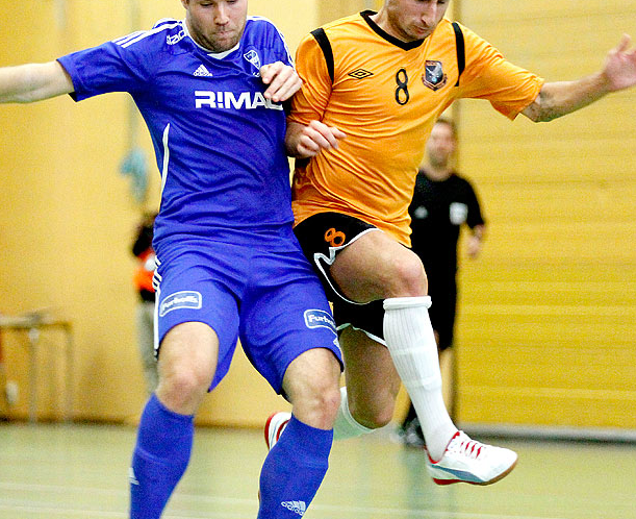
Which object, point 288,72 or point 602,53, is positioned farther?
point 602,53

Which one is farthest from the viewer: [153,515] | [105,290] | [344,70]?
[105,290]

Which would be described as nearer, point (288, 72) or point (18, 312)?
point (288, 72)

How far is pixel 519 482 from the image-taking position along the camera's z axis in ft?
59.3

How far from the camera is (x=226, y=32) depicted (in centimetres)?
919

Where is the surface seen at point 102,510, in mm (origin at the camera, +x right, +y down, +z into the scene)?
(-1038, 1206, 14486)

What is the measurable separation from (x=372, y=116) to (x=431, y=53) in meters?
0.30

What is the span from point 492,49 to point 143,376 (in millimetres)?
20361

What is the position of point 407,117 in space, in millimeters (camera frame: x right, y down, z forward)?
(308, -489, 10365)

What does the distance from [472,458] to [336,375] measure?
3.45 ft

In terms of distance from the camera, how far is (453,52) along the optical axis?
10485 mm

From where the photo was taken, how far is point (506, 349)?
26787mm

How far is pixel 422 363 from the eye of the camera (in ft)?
33.8

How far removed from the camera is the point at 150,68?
30.6 ft

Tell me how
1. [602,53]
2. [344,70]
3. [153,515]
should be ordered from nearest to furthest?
1. [153,515]
2. [344,70]
3. [602,53]

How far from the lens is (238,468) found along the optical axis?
19.6 m

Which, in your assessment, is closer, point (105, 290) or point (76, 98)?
point (76, 98)

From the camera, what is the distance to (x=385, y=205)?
10543 millimetres

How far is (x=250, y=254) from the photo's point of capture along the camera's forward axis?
358 inches

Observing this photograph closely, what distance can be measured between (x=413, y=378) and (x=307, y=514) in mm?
3766

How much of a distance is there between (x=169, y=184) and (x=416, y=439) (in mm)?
14121

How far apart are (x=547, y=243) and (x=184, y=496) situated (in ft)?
36.8

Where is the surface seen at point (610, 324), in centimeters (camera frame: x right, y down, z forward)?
(250, 56, 2580)
